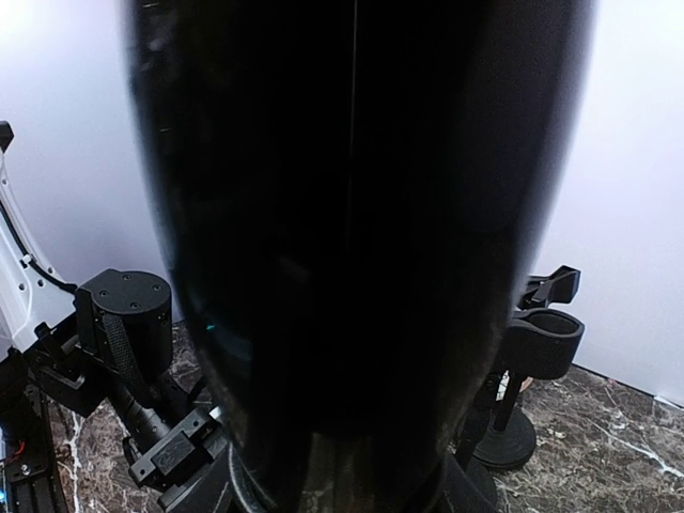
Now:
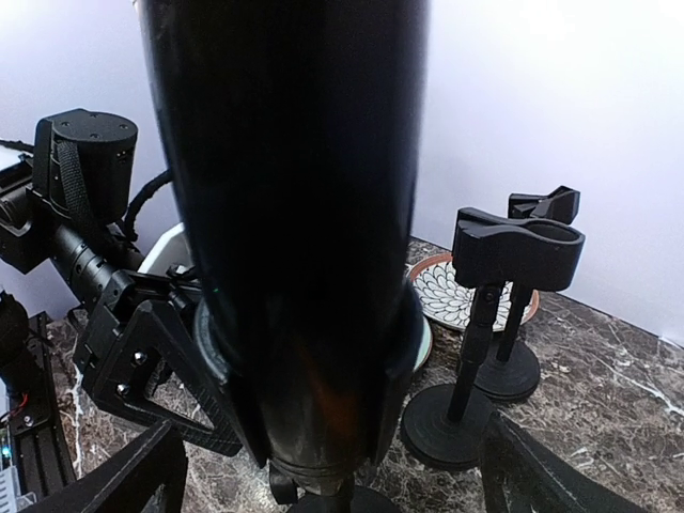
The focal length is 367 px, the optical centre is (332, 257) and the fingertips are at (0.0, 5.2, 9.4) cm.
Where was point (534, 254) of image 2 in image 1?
[535, 347]
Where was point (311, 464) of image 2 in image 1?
out of view
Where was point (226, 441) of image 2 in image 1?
out of view
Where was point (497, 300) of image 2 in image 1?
[497, 385]
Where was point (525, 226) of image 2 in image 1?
[527, 318]
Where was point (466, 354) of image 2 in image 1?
[465, 433]
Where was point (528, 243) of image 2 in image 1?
[530, 337]
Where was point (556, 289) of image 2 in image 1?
[554, 376]
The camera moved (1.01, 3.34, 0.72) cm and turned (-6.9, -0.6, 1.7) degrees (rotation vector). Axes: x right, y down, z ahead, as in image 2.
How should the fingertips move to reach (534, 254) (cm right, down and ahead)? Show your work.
In image 1: (535, 347)
Lens distortion: too large to triangulate
Depth by eye ≈ 22.2 cm
Right of the camera ≈ 13.7 cm
Down from the camera ≈ -0.2 cm
From the fingertips = (right, down, depth) − fingertips = (13.7, -0.2, 22.2) − (0.0, 5.2, 9.4) = (13.7, -5.4, 12.8) cm
If I closed now, would that point be between the fingertips? no
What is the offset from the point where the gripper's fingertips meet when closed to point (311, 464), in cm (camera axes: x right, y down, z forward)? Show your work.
In image 1: out of view, so can't triangulate
Depth by eye ≈ 8.2 cm
Right of the camera ≈ -0.5 cm
Down from the camera ≈ 5.2 cm
From the fingertips = (right, down, depth) − fingertips = (-0.5, 5.2, 8.2) − (0.0, 5.2, 9.4) = (-0.5, 0.0, -1.2) cm
If I closed now, would that point be between the fingertips? yes
